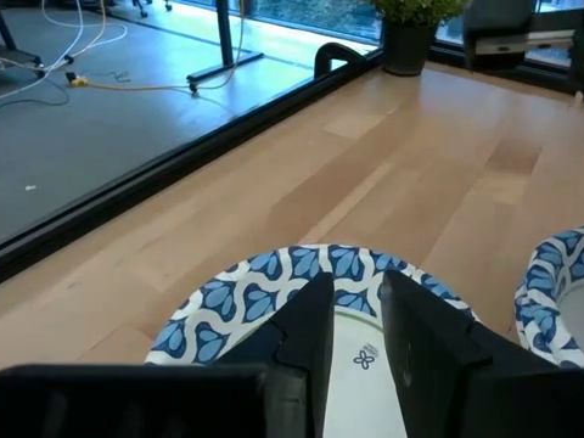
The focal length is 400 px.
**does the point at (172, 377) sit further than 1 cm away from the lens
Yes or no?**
yes

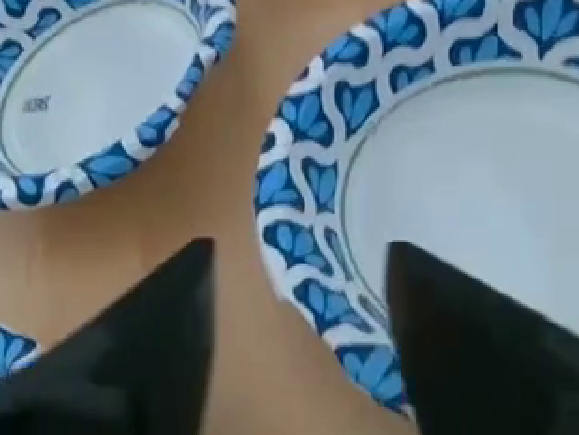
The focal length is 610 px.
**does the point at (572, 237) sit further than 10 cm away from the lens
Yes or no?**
yes

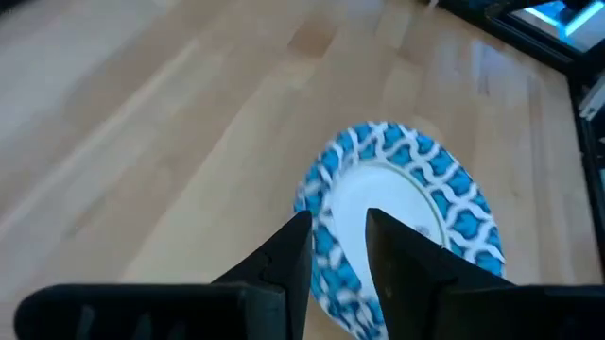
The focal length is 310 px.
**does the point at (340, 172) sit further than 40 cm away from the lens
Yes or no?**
no

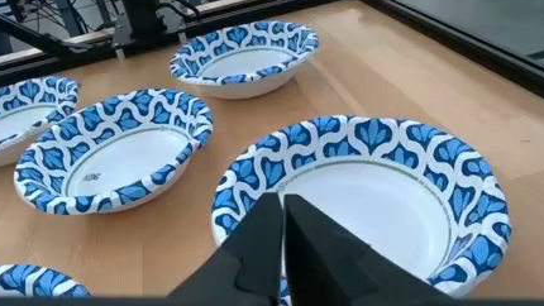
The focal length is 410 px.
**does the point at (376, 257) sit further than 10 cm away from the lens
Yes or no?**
no

